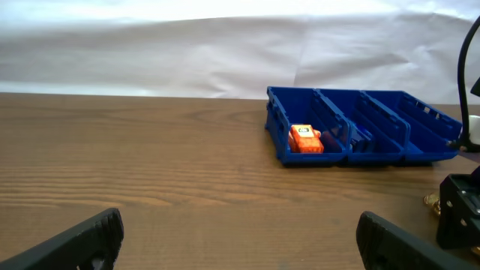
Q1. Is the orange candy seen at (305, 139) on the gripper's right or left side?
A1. right

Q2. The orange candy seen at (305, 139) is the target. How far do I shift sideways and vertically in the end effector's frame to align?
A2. 3.8 inches to the right, 4.2 inches down

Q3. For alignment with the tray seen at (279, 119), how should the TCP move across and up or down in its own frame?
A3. 2.2 inches to the right, 3.4 inches down

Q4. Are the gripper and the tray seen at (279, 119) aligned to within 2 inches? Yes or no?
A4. no

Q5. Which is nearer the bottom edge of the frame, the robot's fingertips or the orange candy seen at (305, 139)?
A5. the robot's fingertips

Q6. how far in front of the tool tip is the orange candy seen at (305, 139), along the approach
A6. 11.2 inches

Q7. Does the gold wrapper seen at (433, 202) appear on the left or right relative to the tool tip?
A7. right

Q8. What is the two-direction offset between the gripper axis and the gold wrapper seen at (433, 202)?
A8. 10.6 inches to the right, 6.4 inches down

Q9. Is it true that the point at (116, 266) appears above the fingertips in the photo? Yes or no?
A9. no

